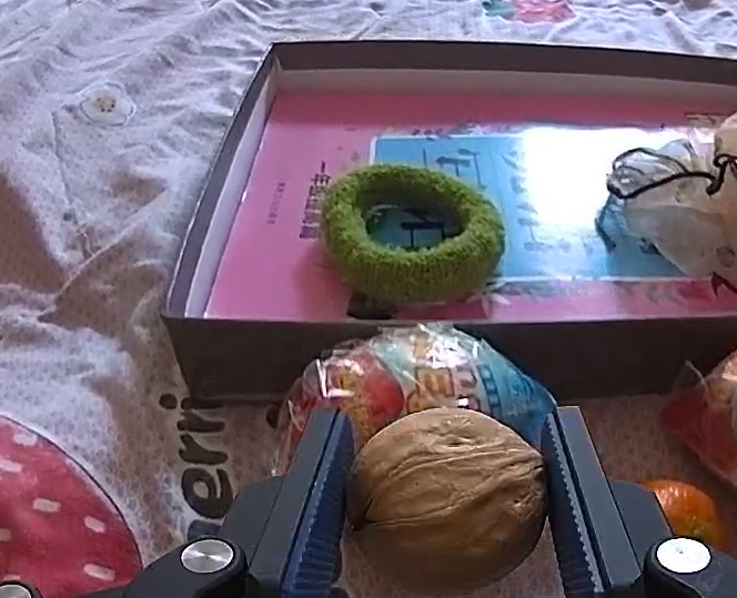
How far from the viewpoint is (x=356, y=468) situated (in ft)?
0.363

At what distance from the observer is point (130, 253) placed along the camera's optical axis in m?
0.276

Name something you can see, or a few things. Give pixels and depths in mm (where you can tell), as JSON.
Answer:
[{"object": "tied plastic bag", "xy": [729, 196], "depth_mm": 235}, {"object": "shallow grey box", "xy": [554, 346], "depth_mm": 206}, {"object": "brown walnut", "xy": [446, 492], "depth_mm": 101}, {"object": "green fuzzy ring", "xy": [412, 227]}, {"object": "small mandarin", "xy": [687, 506], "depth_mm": 164}]

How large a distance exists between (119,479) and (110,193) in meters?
0.164

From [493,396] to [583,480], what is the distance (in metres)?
0.077

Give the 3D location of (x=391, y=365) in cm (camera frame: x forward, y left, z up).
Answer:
(17.3, -0.6, -1.7)

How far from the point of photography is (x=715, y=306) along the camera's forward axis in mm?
244

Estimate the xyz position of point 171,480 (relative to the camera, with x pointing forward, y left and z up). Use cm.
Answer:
(19.3, 5.9, -5.4)

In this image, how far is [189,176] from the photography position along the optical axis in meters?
0.315

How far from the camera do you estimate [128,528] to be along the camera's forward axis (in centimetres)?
18.3

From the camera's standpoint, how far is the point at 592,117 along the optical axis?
1.171ft

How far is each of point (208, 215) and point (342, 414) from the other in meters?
0.167

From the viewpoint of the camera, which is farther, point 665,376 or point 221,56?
point 221,56

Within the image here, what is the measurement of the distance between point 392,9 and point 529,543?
17.41 inches

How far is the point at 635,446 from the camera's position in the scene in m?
0.207

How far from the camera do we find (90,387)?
229 mm

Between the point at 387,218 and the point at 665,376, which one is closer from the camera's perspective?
the point at 665,376

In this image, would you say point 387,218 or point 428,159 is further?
point 428,159
